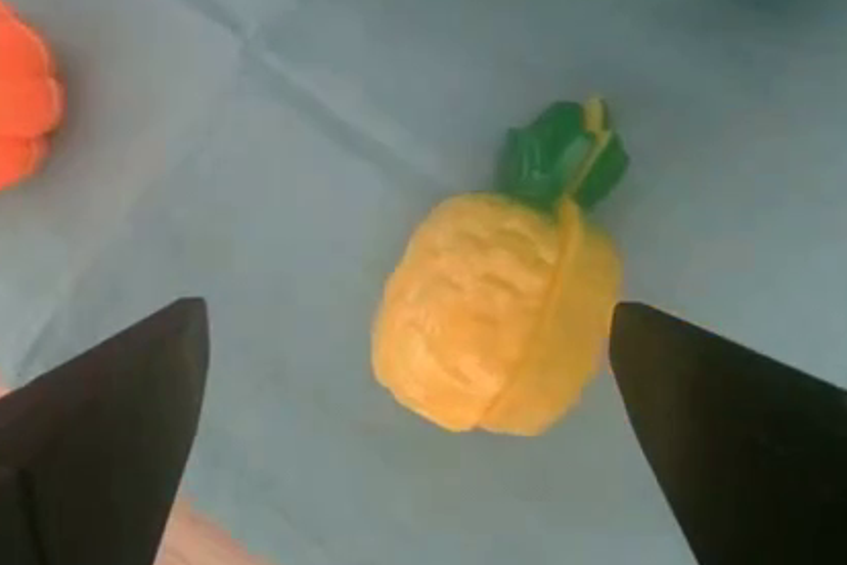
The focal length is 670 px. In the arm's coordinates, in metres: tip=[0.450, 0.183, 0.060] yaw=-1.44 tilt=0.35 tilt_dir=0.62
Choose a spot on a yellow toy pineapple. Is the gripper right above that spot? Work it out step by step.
Yellow toy pineapple: pixel (506, 283)
Going straight down, the gripper lands at: (435, 298)
Error right in the image ≈ 0.014 m
Error up in the image ≈ 0.003 m
Image right, in the arm's axes = (cos(yaw), sin(yaw)) = (cos(-1.44), sin(-1.44)) = (0.130, -0.991)
Image up, in the arm's axes = (-sin(yaw), cos(yaw)) = (0.991, 0.130)
Move = error right × image right + error up × image up = 0.014 × (0.130, -0.991) + 0.003 × (0.991, 0.130) = (0.005, -0.013) m
New position = tip + move = (0.450, 0.183) + (0.005, -0.013) = (0.455, 0.170) m
Distance to move = √(0.005² + (-0.013)²) = 0.014 m
Lined up (within 0.02 m)? 0.014 < 0.02, so yes
